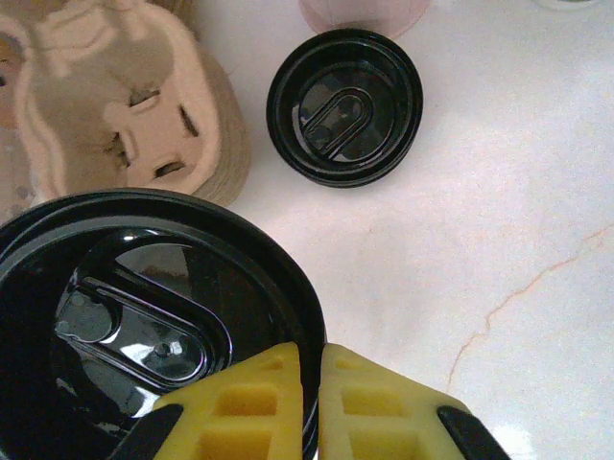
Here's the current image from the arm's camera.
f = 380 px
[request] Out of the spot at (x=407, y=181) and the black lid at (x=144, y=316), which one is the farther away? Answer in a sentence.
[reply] Seen from the camera, of the spot at (x=407, y=181) and the black lid at (x=144, y=316) the further one is the spot at (x=407, y=181).
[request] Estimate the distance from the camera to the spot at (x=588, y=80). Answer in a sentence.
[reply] The z-distance from the camera to the spot at (x=588, y=80) is 22.7cm.
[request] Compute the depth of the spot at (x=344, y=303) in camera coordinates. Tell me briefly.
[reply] Measured from the camera, the spot at (x=344, y=303) is 25.5cm away.
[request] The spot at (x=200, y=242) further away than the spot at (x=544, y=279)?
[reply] No.
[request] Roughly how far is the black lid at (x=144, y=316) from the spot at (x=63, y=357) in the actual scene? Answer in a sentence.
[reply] The real-world distance between the black lid at (x=144, y=316) and the spot at (x=63, y=357) is approximately 2.4cm.
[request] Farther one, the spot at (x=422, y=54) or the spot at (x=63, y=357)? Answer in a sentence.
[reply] Comparing how far the spot at (x=422, y=54) and the spot at (x=63, y=357) are from the camera, the farther is the spot at (x=422, y=54).
